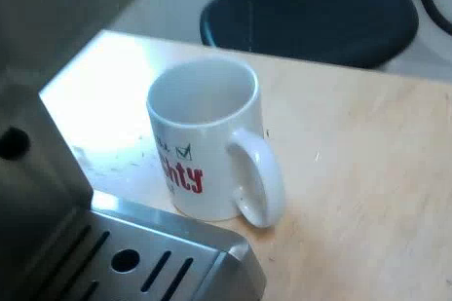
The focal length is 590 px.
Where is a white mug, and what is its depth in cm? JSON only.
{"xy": [206, 137], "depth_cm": 39.2}
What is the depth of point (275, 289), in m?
0.408
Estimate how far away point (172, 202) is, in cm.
47.6
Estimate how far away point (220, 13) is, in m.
1.019
